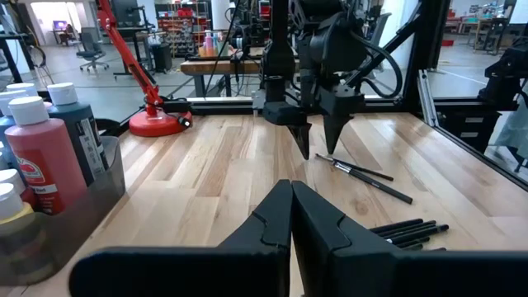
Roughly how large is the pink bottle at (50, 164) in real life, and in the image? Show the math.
True size ~ 12.2 cm
Opposite edges: (21, 98), (68, 205)
Size in the image = sqrt((68 - 21)**2 + (205 - 98)**2) = 117 px
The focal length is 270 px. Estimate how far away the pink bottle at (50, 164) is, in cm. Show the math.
Distance = focal length * true size / size in the image = 270 * 12.2 / 117 = 28.2 cm
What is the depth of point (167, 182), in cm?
43.3
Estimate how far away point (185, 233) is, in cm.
32.8
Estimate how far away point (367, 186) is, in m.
0.413
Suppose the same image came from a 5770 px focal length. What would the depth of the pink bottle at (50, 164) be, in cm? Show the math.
Distance = focal length * true size / size in the image = 5770 * 12.2 / 117 = 601.7 cm
